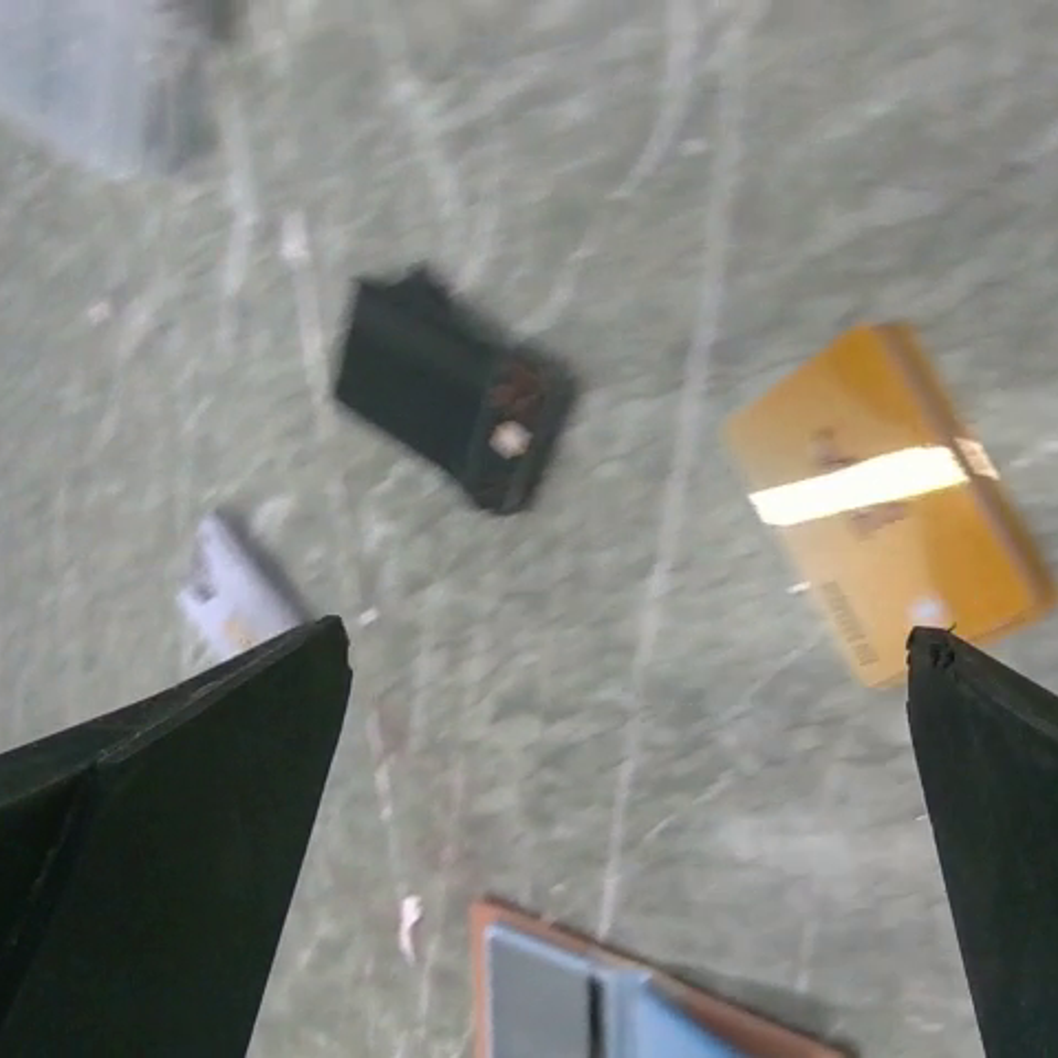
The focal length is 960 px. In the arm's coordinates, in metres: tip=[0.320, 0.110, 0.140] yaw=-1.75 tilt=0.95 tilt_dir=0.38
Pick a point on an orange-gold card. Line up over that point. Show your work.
Orange-gold card: pixel (882, 503)
Going straight down, the gripper lands at: (922, 553)
Error right in the image ≈ -0.011 m
Error up in the image ≈ 0.012 m
Image right, in the arm's axes = (cos(yaw), sin(yaw)) = (cos(-1.75), sin(-1.75)) = (-0.178, -0.984)
Image up, in the arm's axes = (-sin(yaw), cos(yaw)) = (0.984, -0.178)
Move = error right × image right + error up × image up = -0.011 × (-0.178, -0.984) + 0.012 × (0.984, -0.178) = (0.014, 0.009) m
New position = tip + move = (0.320, 0.110) + (0.014, 0.009) = (0.334, 0.119) m
Length of the move = √(0.014² + 0.009²) = 0.017 m
Already lined up (within 0.02 m)? 0.017 < 0.02, so yes
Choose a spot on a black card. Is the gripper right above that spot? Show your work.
Black card: pixel (455, 391)
Going straight down, the gripper lands at: (922, 553)
Error right in the image ≈ -0.174 m
Error up in the image ≈ 0.045 m
Image right, in the arm's axes = (cos(yaw), sin(yaw)) = (cos(-1.75), sin(-1.75)) = (-0.178, -0.984)
Image up, in the arm's axes = (-sin(yaw), cos(yaw)) = (0.984, -0.178)
Move = error right × image right + error up × image up = -0.174 × (-0.178, -0.984) + 0.045 × (0.984, -0.178) = (0.075, 0.163) m
New position = tip + move = (0.320, 0.110) + (0.075, 0.163) = (0.395, 0.273) m
Length of the move = √(0.075² + 0.163²) = 0.179 m
Lined up (within 0.02 m)? 0.179 ≥ 0.02, so no
